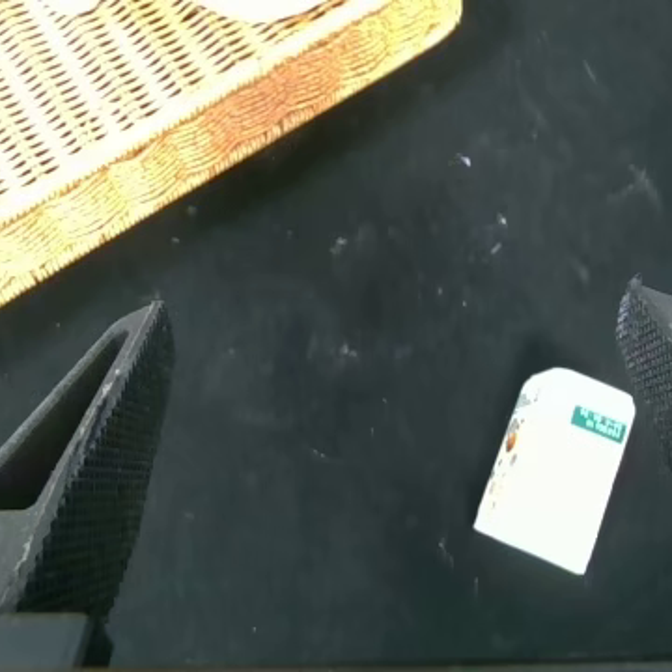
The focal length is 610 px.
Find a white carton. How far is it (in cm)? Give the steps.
Position in the image: (547, 495)
Edge pixels: (528, 551), (588, 378)
Span in pixels = sqrt((588 - 528)**2 + (551 - 378)**2) = 183 px
Actual span ~ 7.8 cm
Depth = focal length * actual span / span in pixels = 610 * 7.8 / 183 = 26.0 cm
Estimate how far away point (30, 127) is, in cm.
30.4
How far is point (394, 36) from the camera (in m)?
0.302
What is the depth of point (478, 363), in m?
0.300
